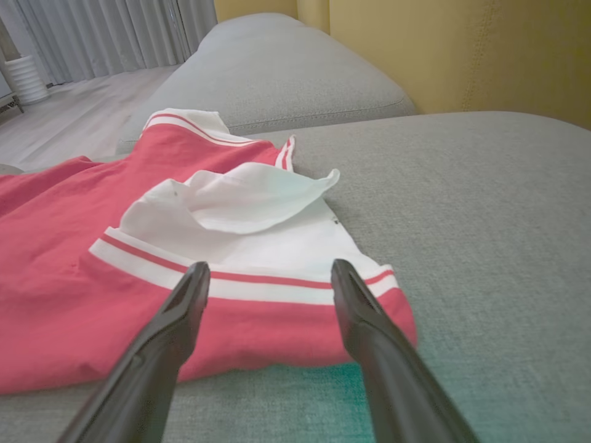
<question>What distance separates point (52, 29) from point (162, 340) (centimeters)? No need to be exact. Tell me briefly.</question>
<answer>It comes to 423cm.</answer>
<question>What is the true 3D distance from the yellow backrest at (486, 48) to point (553, 408) (centimeters)? No need to be exact. Tell me briefly.</question>
<answer>My estimate is 50cm.</answer>
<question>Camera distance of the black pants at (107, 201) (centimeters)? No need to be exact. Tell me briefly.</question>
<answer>The camera can't see the black pants from here.</answer>
<question>From where this photo was taken, how far away is point (379, 351) (centimeters)? No need to be exact. Tell me briefly.</question>
<answer>Looks like 7cm.</answer>
